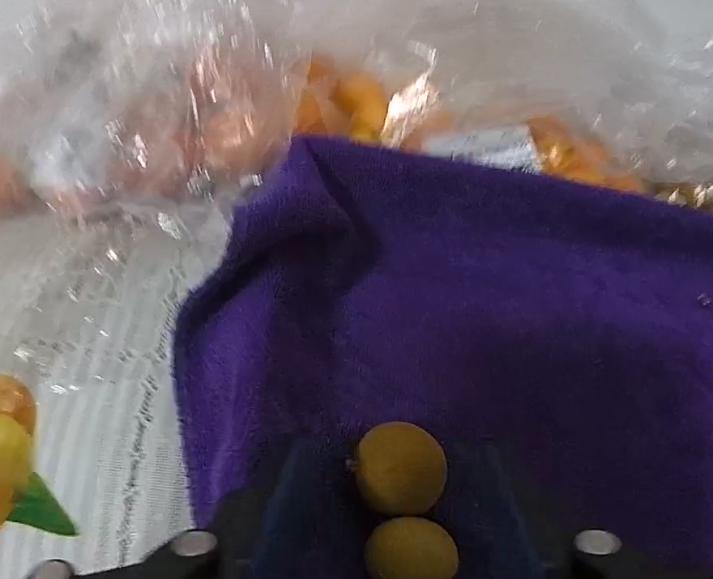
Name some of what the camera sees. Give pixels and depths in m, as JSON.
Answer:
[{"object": "purple towel", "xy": [565, 327], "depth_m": 0.195}]

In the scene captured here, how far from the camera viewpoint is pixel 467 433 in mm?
159

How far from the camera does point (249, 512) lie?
0.084 metres

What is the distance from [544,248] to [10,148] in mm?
257

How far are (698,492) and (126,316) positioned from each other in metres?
0.234

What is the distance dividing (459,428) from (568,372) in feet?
0.178

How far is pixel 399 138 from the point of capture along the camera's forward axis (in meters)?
0.218

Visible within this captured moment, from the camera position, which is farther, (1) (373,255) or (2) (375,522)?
(1) (373,255)

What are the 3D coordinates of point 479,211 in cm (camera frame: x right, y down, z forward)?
(5.4, -3.5, 21.5)

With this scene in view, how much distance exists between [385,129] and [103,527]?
194 mm

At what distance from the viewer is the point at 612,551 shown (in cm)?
6.6

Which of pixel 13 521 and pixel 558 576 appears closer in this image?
pixel 558 576

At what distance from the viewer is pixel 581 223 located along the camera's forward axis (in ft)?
0.717

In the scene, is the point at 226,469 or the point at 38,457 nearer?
the point at 226,469

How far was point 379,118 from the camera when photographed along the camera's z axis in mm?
221

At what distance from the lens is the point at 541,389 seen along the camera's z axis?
0.568ft

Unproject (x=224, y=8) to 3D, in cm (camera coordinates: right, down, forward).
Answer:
(-6.4, -13.2, 20.2)

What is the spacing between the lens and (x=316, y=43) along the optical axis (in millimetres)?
227
